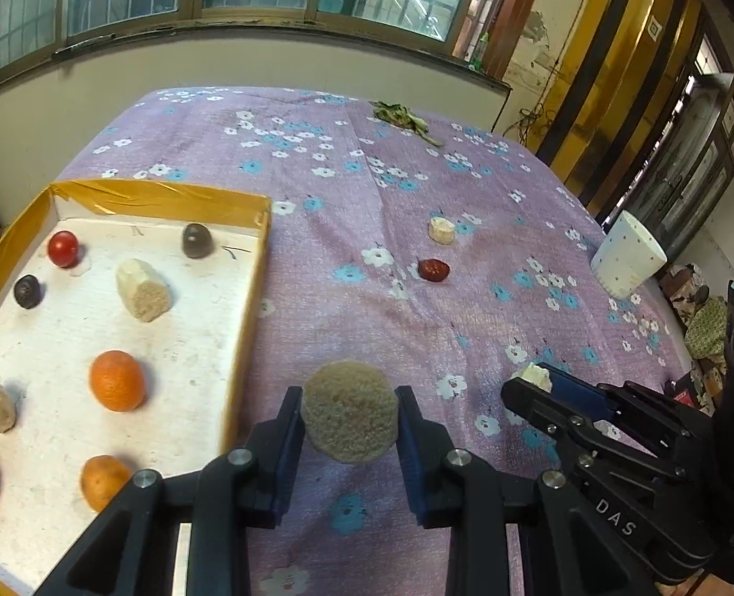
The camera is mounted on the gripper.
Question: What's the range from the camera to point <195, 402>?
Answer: 159 millimeters

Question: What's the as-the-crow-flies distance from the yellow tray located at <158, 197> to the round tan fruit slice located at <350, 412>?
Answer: 236 millimeters

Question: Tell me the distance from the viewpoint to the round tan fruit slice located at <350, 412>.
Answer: 96 millimeters

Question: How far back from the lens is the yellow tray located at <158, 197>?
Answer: 216 millimeters

